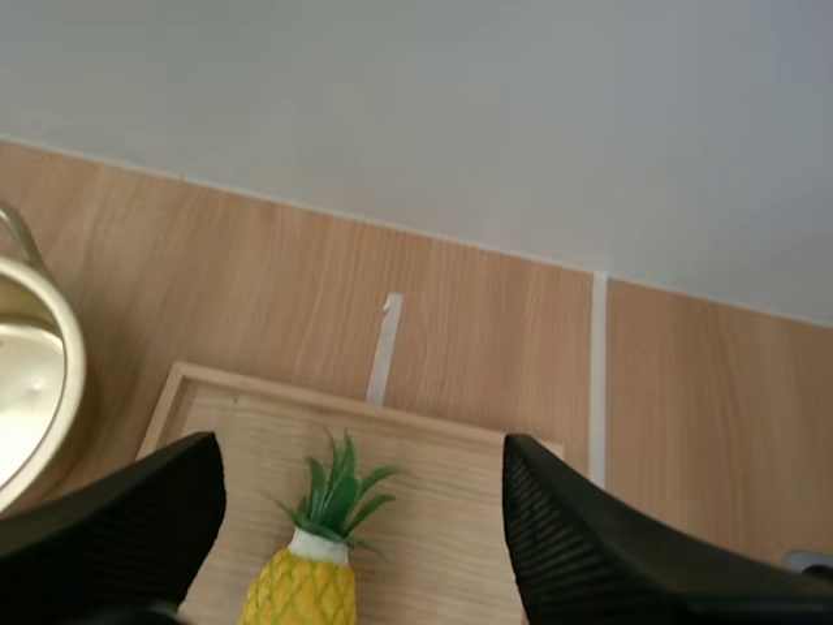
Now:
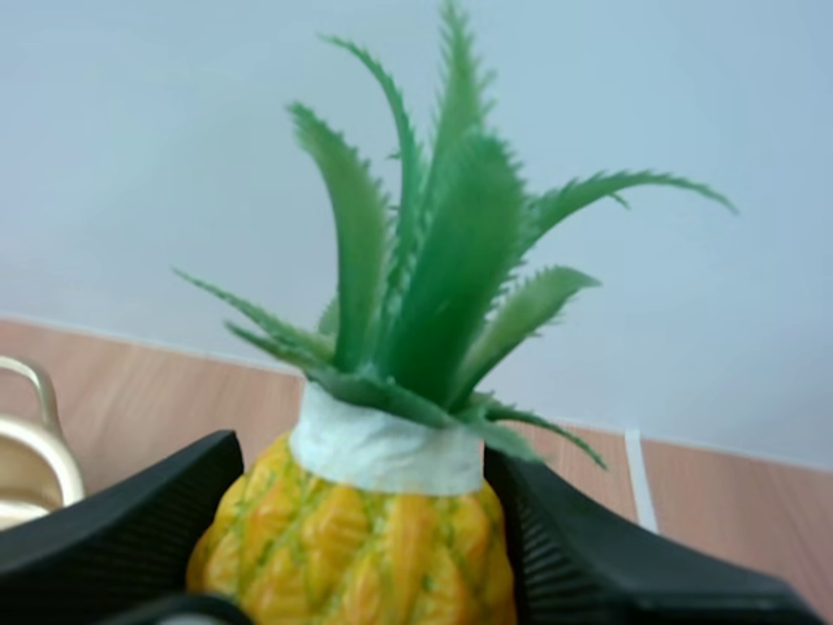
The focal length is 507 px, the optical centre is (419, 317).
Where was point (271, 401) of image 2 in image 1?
[250, 231]
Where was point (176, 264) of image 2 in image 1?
[130, 85]
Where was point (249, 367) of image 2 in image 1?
[226, 194]
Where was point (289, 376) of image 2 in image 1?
[267, 205]
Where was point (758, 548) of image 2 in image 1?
[689, 381]
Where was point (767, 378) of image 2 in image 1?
[739, 236]
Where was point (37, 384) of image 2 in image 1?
[7, 221]
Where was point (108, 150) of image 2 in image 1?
out of view
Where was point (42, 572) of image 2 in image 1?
on the gripper
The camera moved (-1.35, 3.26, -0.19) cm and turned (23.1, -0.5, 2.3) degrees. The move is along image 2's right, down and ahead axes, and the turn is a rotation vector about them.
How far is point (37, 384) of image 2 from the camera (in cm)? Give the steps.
Same point in image 1: (7, 221)
Lens distortion: small
With the camera's turn undone = (7, 221) rotated by (-23.1, 0.5, -2.3) degrees = (10, 445)
Disparity in y = 445 - 384 = 61 px
Pixels from centre = 445 - 317 = 128 px
Depth = (focal length · move down - pixels from centre · move ahead) / disparity = (507 · 3.26 - 128 · (-0.19)) / 61 = (1652.82 - (-24.32)) / 61 = 1677.14 / 61 = 27.5 cm
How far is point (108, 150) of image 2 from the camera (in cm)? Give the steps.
Same point in image 1: out of view, so can't triangulate
Depth ≈ 28.6 cm
